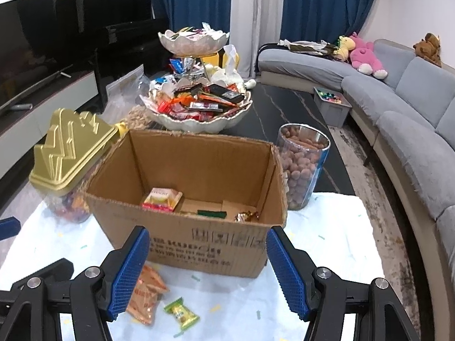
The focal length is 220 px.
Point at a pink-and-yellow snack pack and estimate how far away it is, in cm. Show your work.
Location: (161, 200)
Edges: (147, 195), (178, 203)
Apparent size = sqrt((178 - 147)^2 + (203 - 195)^2) = 32 px
True size: about 5.6 cm
Depth = focal length * true size / apparent size = 220 * 5.6 / 32 = 38.5 cm
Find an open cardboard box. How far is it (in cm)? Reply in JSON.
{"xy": [205, 241], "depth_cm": 23.5}
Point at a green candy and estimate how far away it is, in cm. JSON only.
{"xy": [182, 312], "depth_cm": 24.6}
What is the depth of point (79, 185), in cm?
34.8
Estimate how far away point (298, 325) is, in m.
0.233
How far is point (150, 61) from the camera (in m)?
1.937
